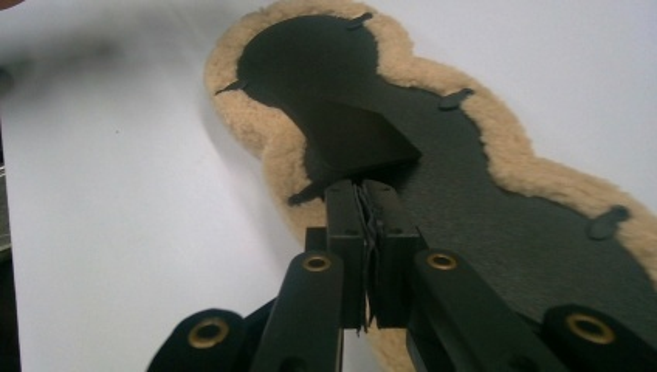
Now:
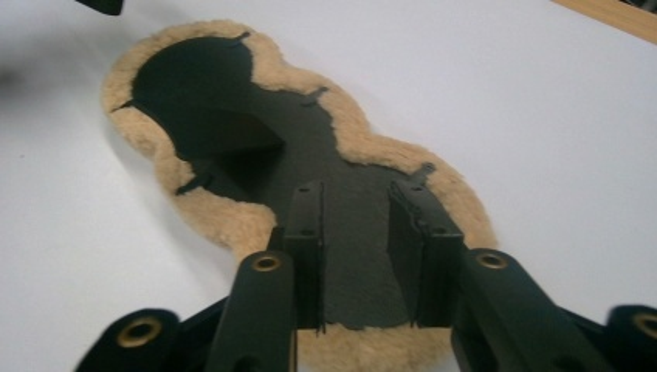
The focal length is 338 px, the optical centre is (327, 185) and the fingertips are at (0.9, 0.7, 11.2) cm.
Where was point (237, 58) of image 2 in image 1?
[359, 43]
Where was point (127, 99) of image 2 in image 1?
[232, 81]
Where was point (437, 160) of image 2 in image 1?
[634, 204]
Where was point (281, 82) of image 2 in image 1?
[414, 78]
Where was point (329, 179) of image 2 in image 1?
[481, 209]
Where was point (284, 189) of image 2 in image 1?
[422, 213]
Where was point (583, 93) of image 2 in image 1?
out of view
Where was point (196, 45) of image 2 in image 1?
[309, 24]
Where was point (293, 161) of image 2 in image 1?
[433, 180]
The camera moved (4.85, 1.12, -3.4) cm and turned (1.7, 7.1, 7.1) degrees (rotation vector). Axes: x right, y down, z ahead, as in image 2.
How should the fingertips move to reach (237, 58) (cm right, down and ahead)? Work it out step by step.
Same point in image 1: (359, 43)
Lens distortion: small
Without the rotation = (359, 43) rotated by (-1.7, -7.1, -7.1) degrees = (300, 55)
Shift in x = 300 - 237 = 63 px
Pixels from centre = 300 - 327 = -27 px
Depth = (focal length × move right - pixels from centre × move ahead) / shift = (338 × 4.85 - (-27) × (-3.4)) / 63 = (1639.3 - 91.8) / 63 = 1547.5 / 63 = 24.6 cm
Right of the camera = (x - centre x) × depth / focal length = (237 - 327) × 24.6 / 338 = -6.6 cm
Down from the camera = (y - centre y) × depth / focal length = (58 - 185) × 24.6 / 338 = -9.2 cm
Offset = (right, down, depth) - fingertips = (-6.6, -9.2, 24.6) - (0.9, 0.7, 11.2) = (-7.5, -9.9, 13.4) cm
If I closed now, would that point be between the fingertips? no
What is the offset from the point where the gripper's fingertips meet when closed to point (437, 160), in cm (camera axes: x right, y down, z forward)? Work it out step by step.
Same point in image 1: (634, 204)
Lens distortion: small
Without the rotation = (634, 204) rotated by (-1.7, -7.1, -7.1) degrees = (566, 180)
Shift in x = 566 - 437 = 129 px
Pixels from centre = 566 - 327 = 239 px
Depth = (focal length × move right - pixels from centre × move ahead) / shift = (338 × 4.85 - 239 × (-3.4)) / 129 = (1639.3 - (-812.6)) / 129 = 2451.9 / 129 = 19.0 cm
Right of the camera = (x - centre x) × depth / focal length = (437 - 327) × 19.0 / 338 = 6.2 cm
Down from the camera = (y - centre y) × depth / focal length = (160 - 185) × 19.0 / 338 = -1.4 cm
Offset = (right, down, depth) - fingertips = (6.2, -1.4, 19.0) - (0.9, 0.7, 11.2) = (5.3, -2.1, 7.8) cm
If I closed now, would that point be between the fingertips? no
